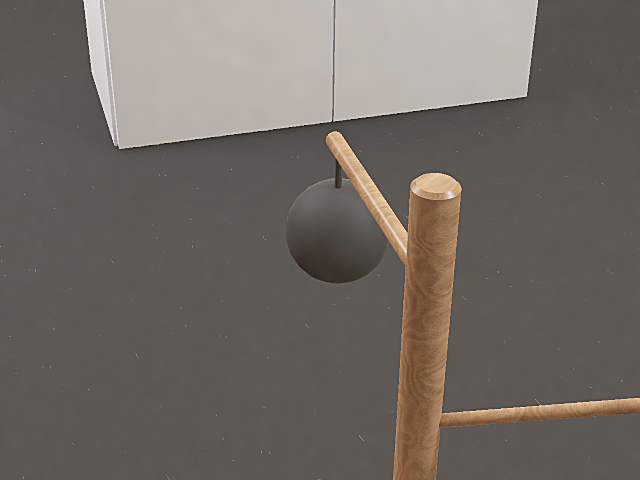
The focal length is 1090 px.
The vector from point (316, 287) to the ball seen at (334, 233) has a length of 0.468 metres.
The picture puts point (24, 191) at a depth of 1.162 metres.
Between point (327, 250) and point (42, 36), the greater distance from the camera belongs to point (42, 36).
